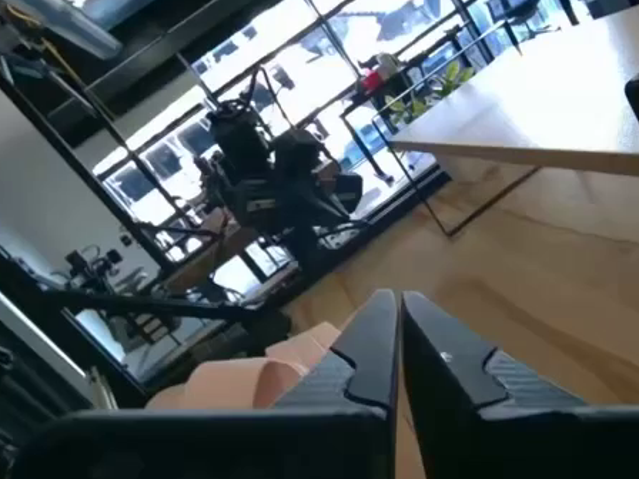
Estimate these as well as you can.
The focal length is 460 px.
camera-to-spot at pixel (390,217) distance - 76.2 centimeters
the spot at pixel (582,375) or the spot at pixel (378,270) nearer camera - the spot at pixel (582,375)
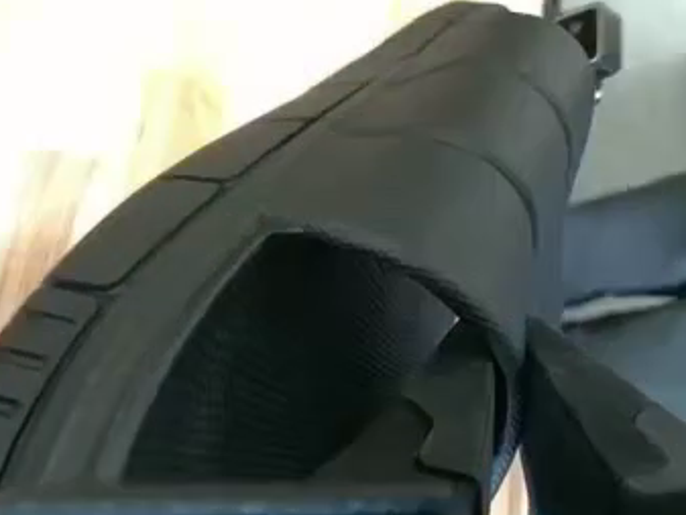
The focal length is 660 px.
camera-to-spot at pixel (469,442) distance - 6.4 centimeters
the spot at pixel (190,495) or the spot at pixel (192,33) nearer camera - the spot at pixel (190,495)
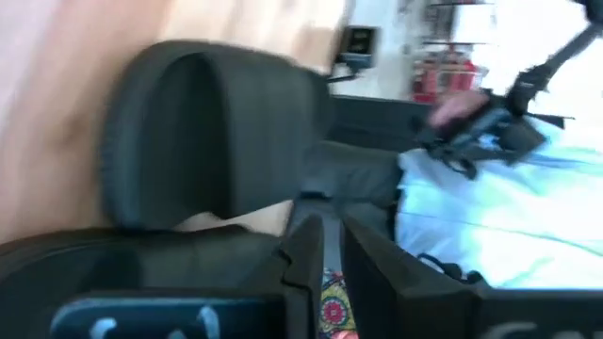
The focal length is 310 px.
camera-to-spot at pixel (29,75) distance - 12.4 centimeters
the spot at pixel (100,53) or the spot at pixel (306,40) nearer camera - the spot at pixel (100,53)
